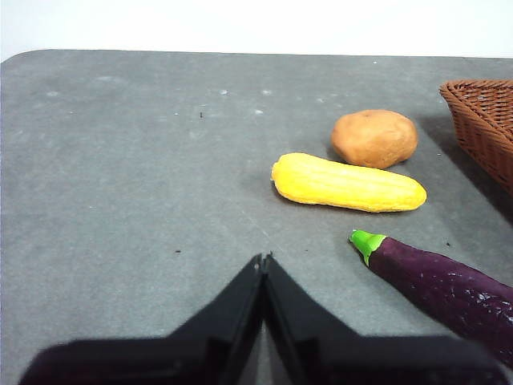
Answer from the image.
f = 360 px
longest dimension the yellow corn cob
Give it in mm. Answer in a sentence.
My estimate is 133 millimeters.
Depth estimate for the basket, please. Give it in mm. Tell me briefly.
Somewhere near 347 millimeters.
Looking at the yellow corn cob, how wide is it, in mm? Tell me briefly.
Close to 37 millimeters.
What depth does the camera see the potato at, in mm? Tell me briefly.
Looks like 351 millimeters.
